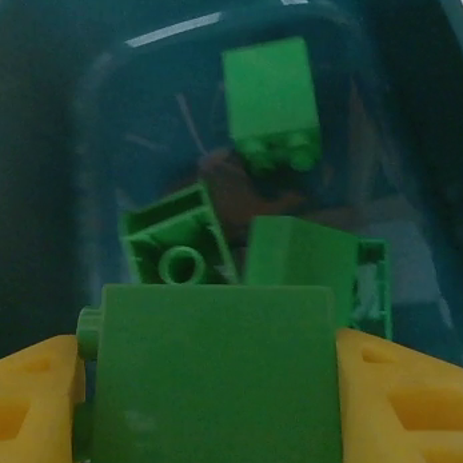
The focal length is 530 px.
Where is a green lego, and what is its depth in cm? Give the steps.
Position in the image: (274, 122)
Edge pixels: (261, 45), (280, 165)
Span in pixels = √((280 - 261)² + (165 - 45)²) = 121 px
True span ≈ 4.7 cm
Distance from the camera = focal length × true span / span in pixels = 530 × 4.7 / 121 = 20.6 cm
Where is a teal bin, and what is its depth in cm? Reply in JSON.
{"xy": [99, 102], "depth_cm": 24.9}
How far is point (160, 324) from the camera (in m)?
0.079
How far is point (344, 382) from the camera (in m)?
0.071
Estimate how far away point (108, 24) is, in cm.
24.1
